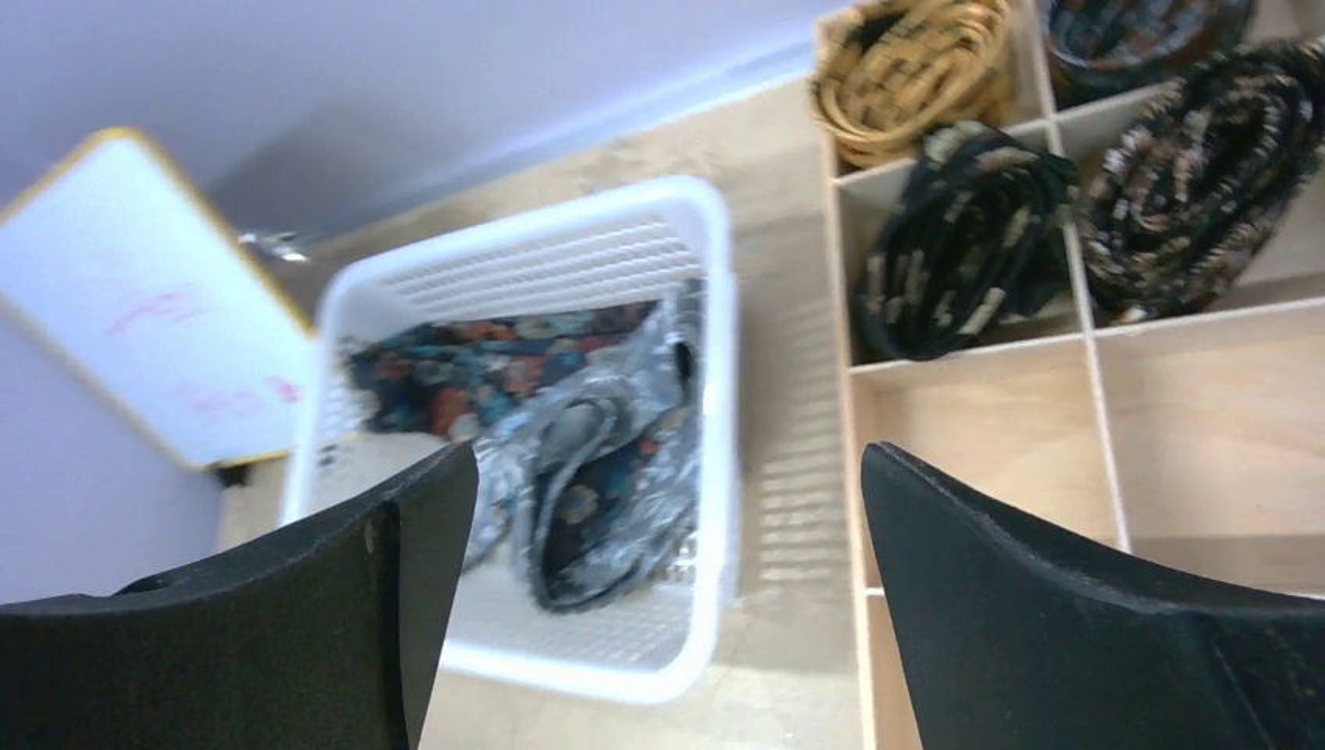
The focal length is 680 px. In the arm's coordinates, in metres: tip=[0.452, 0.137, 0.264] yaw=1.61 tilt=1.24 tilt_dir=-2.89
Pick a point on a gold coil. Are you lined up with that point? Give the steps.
Gold coil: at (924, 55)
Where the gripper would land if it went straight down: (927, 528)
Error right in the image ≈ 0.037 m
Error up in the image ≈ 0.243 m
Image right, in the arm's axes = (cos(yaw), sin(yaw)) = (cos(1.61), sin(1.61)) = (-0.039, 0.999)
Image up, in the arm's axes = (-sin(yaw), cos(yaw)) = (-0.999, -0.039)
Move = error right × image right + error up × image up = 0.037 × (-0.039, 0.999) + 0.243 × (-0.999, -0.039) = (-0.244, 0.027) m
Goal = tip + move = (0.452, 0.137) + (-0.244, 0.027) = (0.208, 0.164) m
Length of the move = √((-0.244)² + 0.027²) = 0.245 m
Lined up (within 0.02 m)? 0.245 ≥ 0.02, so no
